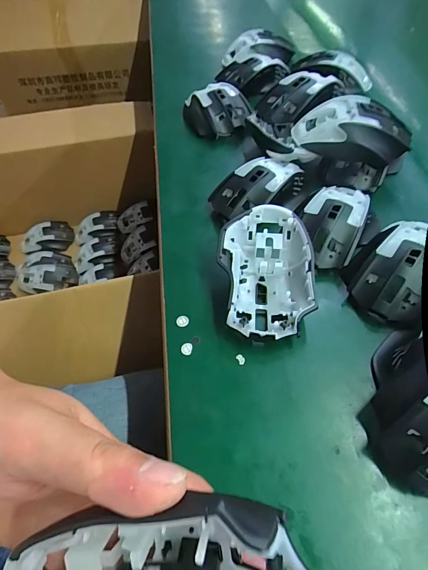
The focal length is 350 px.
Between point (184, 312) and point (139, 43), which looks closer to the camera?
point (184, 312)

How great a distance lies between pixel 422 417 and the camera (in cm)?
20.2

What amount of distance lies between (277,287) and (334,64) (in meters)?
0.346

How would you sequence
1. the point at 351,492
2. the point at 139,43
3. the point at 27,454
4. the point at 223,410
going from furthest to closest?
the point at 139,43
the point at 223,410
the point at 351,492
the point at 27,454

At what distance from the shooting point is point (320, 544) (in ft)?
0.663

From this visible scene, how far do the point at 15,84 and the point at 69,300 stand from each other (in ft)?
2.755

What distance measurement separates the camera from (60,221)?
2.568 feet

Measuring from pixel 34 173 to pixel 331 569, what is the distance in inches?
29.62

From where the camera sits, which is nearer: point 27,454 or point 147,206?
point 27,454

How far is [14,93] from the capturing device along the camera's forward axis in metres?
0.979

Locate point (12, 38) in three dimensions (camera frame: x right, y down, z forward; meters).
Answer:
(-0.517, -0.634, 0.893)

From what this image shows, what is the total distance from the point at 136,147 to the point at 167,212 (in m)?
0.386

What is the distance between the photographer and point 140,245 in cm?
71.3

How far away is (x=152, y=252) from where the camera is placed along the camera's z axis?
0.678 m

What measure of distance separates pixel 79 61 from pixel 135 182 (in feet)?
1.524

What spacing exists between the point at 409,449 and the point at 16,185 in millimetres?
775

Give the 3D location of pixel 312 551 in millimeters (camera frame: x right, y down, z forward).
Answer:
(57, 154, 201)

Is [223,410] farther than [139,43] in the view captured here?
No

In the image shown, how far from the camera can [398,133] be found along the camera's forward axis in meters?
0.339

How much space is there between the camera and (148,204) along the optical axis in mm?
745

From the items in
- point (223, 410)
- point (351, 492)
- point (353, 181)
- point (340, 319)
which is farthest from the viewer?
point (353, 181)

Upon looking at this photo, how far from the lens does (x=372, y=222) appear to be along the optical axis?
34.2cm

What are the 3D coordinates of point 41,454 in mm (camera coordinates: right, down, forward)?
(-64, 63, 129)
